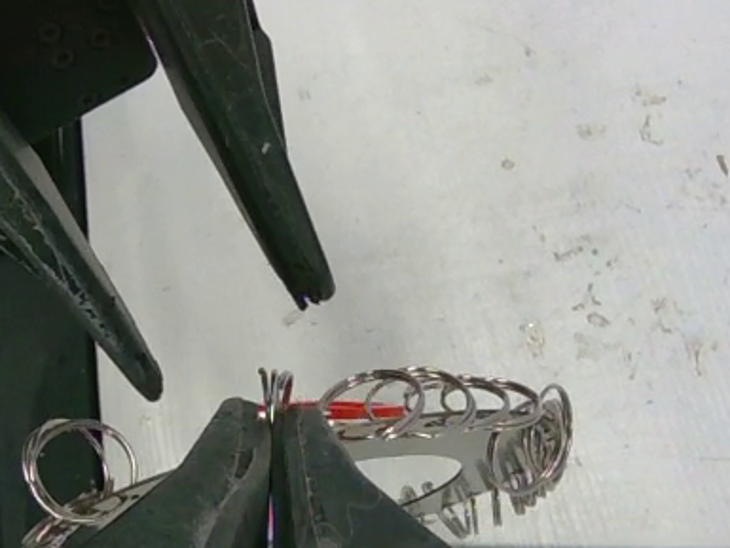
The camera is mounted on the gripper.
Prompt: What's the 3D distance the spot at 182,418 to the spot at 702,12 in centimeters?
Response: 37.3

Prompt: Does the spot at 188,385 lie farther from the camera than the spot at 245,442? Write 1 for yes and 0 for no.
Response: 1

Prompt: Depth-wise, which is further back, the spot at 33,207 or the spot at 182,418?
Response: spot at 182,418

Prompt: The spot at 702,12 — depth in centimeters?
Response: 50.0

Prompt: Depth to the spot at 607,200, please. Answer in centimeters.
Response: 45.1

